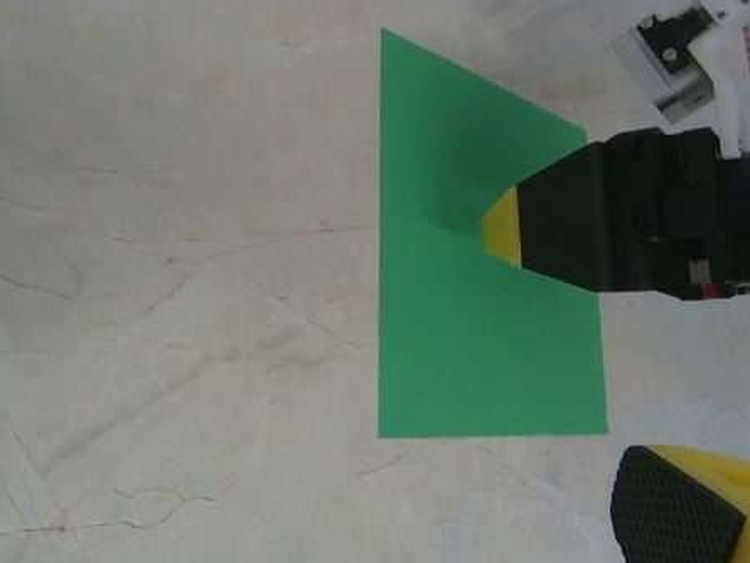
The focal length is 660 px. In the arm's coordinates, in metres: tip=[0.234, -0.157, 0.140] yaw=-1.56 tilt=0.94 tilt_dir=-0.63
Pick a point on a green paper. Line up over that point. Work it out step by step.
Green paper: pixel (489, 346)
Where the gripper would land: (8, 443)
Gap right in the picture ≈ 0.228 m
Gap up in the picture ≈ 0.037 m
Picture right, in the arm's axes = (cos(yaw), sin(yaw)) = (cos(-1.56), sin(-1.56)) = (0.011, -1.000)
Picture up, in the arm's axes = (-sin(yaw), cos(yaw)) = (1.000, 0.011)
Move = gap right × picture right + gap up × picture up = 0.228 × (0.011, -1.000) + 0.037 × (1.000, 0.011) = (0.040, -0.228) m
Target = tip + move = (0.234, -0.157) + (0.040, -0.228) = (0.274, -0.385) m
Length of the move = √(0.040² + (-0.228)²) = 0.231 m
Lined up before moving (within 0.02 m)? 0.231 ≥ 0.02, so no
